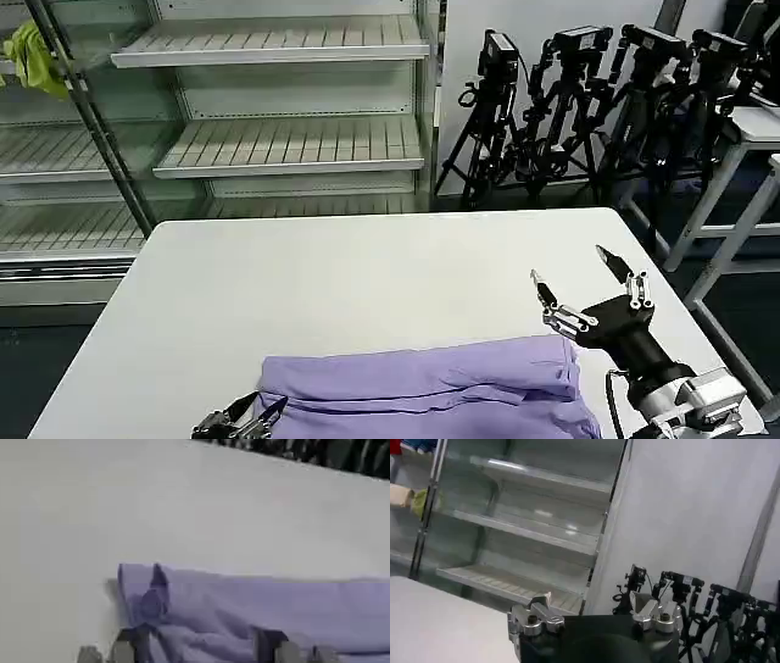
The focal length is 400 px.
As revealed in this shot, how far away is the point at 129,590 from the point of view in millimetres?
286

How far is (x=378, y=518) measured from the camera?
65.3 cm

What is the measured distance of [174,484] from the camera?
0.505 meters

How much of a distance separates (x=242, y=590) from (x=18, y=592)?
17.3 cm

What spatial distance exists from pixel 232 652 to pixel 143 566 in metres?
0.102

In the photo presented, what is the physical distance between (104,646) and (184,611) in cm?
5.8

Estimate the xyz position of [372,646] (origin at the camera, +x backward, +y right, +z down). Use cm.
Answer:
(-31.0, 13.4, 7.2)

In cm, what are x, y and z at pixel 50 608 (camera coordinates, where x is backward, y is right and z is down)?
(-25.7, -9.4, 3.7)

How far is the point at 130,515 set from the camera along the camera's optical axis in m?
0.399

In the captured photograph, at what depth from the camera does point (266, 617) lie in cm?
31.5

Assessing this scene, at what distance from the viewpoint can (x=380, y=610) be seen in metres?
0.380

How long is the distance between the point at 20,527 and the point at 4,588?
0.261ft

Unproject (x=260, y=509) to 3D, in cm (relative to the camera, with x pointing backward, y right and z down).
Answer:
(-52.4, 8.5, -5.4)

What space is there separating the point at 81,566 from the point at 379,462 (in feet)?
4.911

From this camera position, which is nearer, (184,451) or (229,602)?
(229,602)

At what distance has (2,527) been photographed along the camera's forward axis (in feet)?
1.028

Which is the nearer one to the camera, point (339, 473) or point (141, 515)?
point (141, 515)

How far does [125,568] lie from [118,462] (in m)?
0.248

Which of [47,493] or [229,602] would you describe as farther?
[47,493]

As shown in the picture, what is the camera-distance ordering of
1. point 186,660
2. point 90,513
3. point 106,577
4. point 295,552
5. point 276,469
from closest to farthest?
point 186,660 < point 106,577 < point 90,513 < point 295,552 < point 276,469

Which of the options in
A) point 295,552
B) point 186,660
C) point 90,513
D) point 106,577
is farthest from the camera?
point 295,552

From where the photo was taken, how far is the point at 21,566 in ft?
0.923

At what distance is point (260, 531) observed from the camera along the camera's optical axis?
0.463 meters
